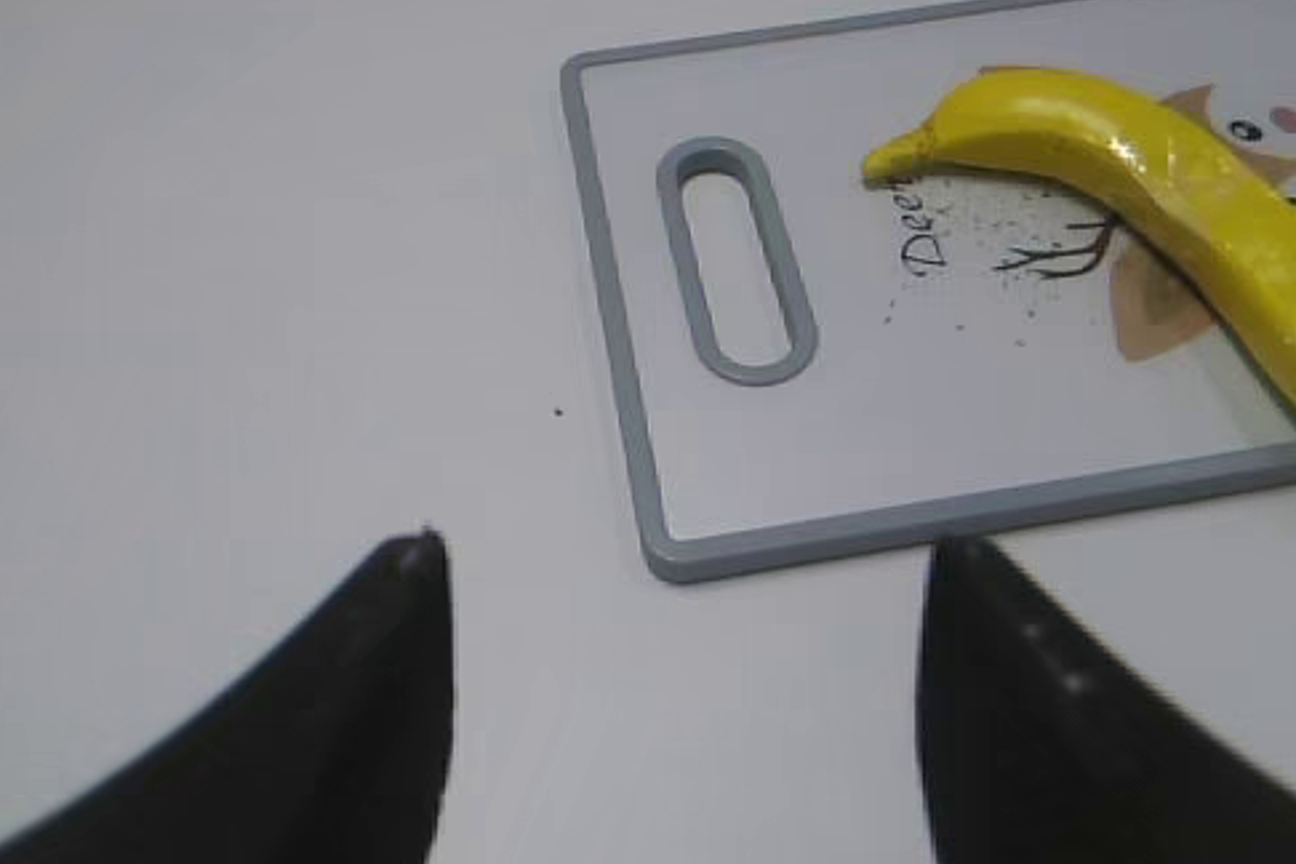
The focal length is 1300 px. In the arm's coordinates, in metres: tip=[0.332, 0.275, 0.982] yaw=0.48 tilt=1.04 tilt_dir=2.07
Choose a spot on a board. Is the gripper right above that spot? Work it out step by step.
Board: at (684, 486)
Going straight down, the gripper lands: below the picture
Error right in the picture ≈ -0.002 m
Error up in the picture ≈ 0.148 m
Picture right, in the arm's axes = (cos(yaw), sin(yaw)) = (cos(0.48), sin(0.48)) = (0.887, 0.462)
Picture up, in the arm's axes = (-sin(yaw), cos(yaw)) = (-0.462, 0.887)
Move = error right · picture right + error up · picture up = -0.002 · (0.887, 0.462) + 0.148 · (-0.462, 0.887) = (-0.070, 0.130) m
Goal = tip + move = (0.332, 0.275) + (-0.070, 0.130) = (0.262, 0.405) m
Length of the move = √((-0.070)² + 0.130²) = 0.148 m
Lined up (within 0.02 m)? 0.148 ≥ 0.02, so no
